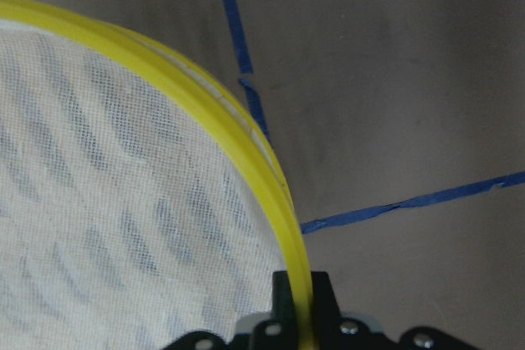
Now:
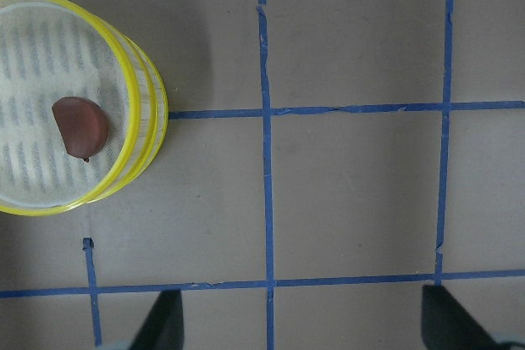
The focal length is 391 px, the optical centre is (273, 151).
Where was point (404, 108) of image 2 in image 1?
[501, 184]
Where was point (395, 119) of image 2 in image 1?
[490, 203]
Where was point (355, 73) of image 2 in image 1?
[414, 147]
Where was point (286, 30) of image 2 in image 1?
[294, 105]
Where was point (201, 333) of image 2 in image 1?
out of view
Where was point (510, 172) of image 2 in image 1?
out of view
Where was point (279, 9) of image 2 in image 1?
[276, 76]
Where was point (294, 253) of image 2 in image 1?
out of view
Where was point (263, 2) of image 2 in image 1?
[250, 71]
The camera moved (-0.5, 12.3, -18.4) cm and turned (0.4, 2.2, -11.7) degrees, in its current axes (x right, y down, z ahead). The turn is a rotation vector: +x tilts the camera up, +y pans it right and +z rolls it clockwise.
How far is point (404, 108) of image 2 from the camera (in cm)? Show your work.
Same point in image 1: (501, 184)
Lens distortion: small
With the camera's turn undone = (501, 184) rotated by (-0.4, -2.2, 11.7) degrees = (470, 229)
Disparity in y = 229 − 108 = 121 px
Pixels from centre = 229 − 151 = 78 px
Depth = (focal length × move down − pixels from centre × move ahead) / disparity = (391 × 12.3 − 78 × (-18.4)) / 121 = (4809.3 − (-1435.2)) / 121 = 6244.5 / 121 = 51.6 cm
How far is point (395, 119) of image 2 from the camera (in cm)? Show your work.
Same point in image 1: (490, 203)
Lens distortion: small
With the camera's turn undone = (490, 203) rotated by (-0.4, -2.2, 11.7) degrees = (456, 245)
Disparity in y = 245 − 119 = 126 px
Pixels from centre = 245 − 151 = 94 px
Depth = (focal length × move down − pixels from centre × move ahead) / disparity = (391 × 12.3 − 94 × (-18.4)) / 126 = (4809.3 − (-1729.6)) / 126 = 6538.9 / 126 = 51.9 cm
